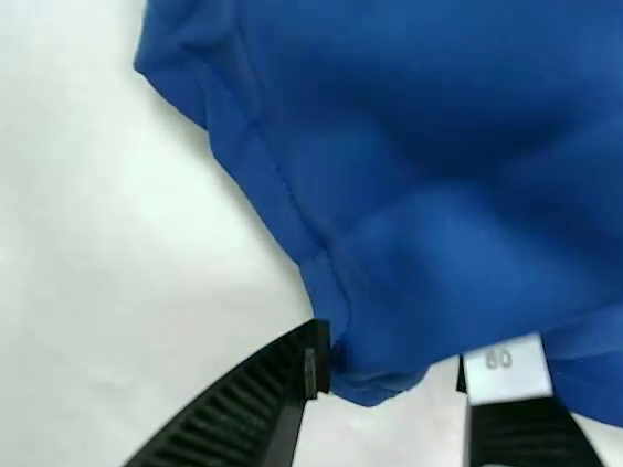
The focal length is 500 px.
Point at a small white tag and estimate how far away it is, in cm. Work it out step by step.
Position in the image: (504, 370)
Endpoints: (466, 382), (546, 363)
Size in pixels = √((546 - 466)² + (382 - 363)²) = 82 px
Actual size ≈ 1.6 cm
Distance = focal length × actual size / size in pixels = 500 × 1.6 / 82 = 9.8 cm
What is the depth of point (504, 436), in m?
0.088
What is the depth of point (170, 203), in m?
0.150
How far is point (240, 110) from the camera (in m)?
0.136
